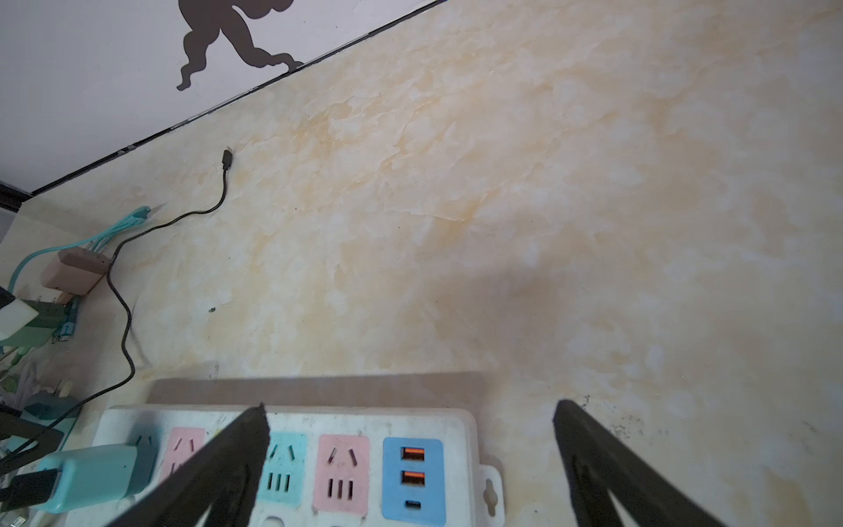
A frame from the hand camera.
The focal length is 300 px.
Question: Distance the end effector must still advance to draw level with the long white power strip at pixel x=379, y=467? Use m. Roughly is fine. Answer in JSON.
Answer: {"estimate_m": 0.03}

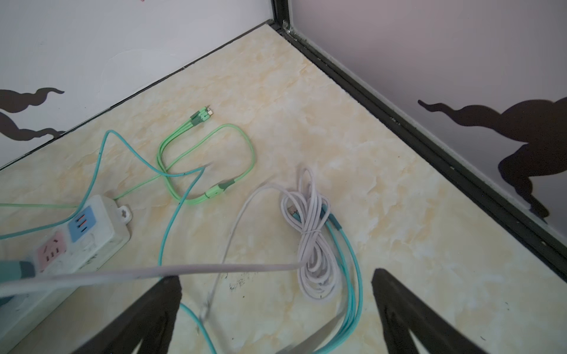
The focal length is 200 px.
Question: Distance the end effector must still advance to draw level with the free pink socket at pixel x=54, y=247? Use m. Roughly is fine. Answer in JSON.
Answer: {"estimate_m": 0.12}

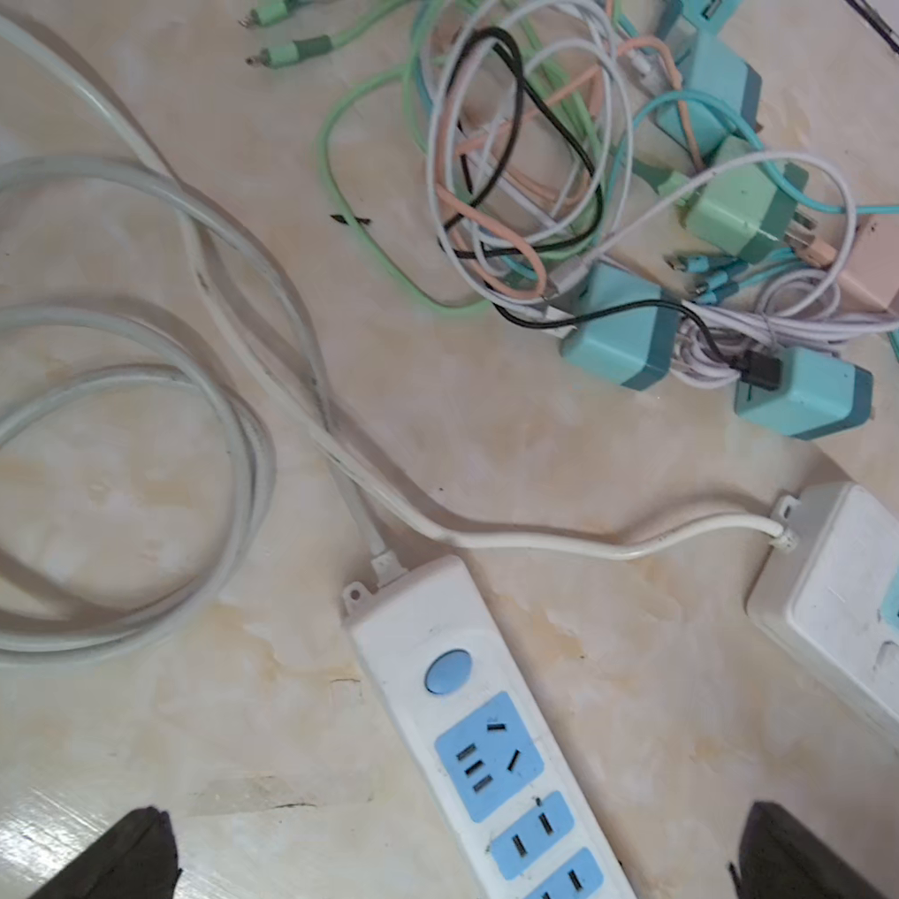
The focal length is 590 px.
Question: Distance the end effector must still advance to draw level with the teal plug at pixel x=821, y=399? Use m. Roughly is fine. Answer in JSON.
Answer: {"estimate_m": 0.20}

